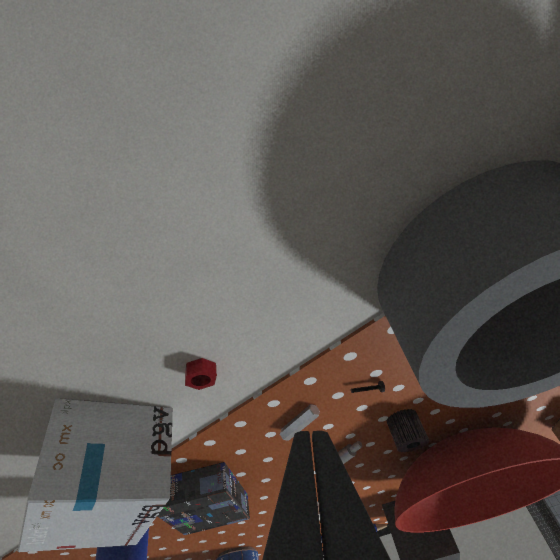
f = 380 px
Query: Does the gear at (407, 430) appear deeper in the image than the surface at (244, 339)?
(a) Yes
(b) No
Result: (a) Yes
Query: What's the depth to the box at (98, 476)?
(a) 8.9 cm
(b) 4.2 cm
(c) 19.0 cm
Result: (c) 19.0 cm
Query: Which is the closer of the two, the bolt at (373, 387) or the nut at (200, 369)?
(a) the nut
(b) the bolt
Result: (a) the nut
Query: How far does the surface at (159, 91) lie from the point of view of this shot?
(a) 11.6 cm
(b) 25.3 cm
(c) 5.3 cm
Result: (a) 11.6 cm
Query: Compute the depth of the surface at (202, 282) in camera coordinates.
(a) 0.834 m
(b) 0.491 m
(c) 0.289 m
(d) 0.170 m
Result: (d) 0.170 m
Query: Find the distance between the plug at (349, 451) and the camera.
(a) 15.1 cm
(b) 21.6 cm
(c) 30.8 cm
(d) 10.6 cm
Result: (c) 30.8 cm
